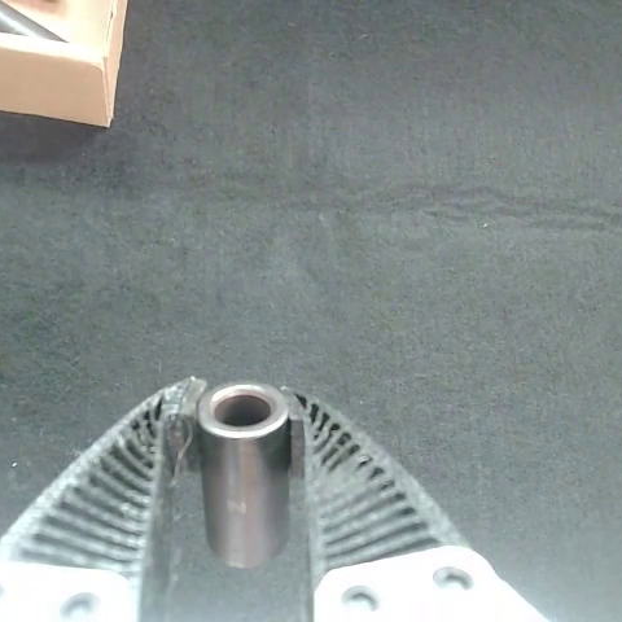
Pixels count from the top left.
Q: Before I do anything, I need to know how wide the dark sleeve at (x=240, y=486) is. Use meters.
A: 0.018 m
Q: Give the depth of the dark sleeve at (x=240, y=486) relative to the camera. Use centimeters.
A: 11.8 cm
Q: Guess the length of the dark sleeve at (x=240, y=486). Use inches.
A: 1.6 in
